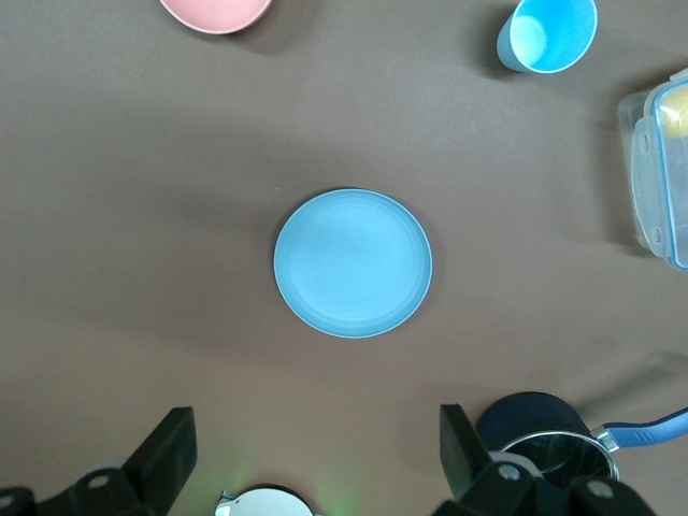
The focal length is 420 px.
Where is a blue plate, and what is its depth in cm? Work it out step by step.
Position in the image: (352, 262)
Opposite edges: (273, 263), (432, 263)
Size in pixels = 432 - 273 = 159 px
Real size ≈ 20.4 cm
Depth = focal length * real size / size in pixels = 420 * 20.4 / 159 = 53.9 cm
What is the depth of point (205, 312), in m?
0.58
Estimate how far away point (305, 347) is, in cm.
59.1
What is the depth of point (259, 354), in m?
0.60
